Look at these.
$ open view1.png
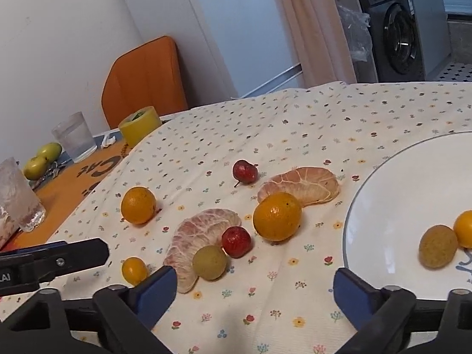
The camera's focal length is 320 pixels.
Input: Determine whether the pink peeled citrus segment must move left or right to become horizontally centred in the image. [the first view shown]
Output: left
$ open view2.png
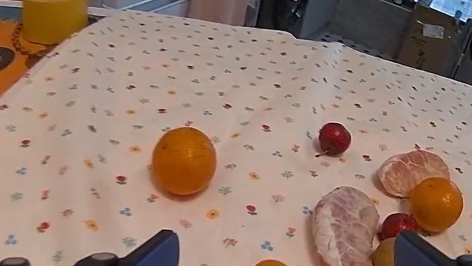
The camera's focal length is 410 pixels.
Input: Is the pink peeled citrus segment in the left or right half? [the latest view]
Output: right
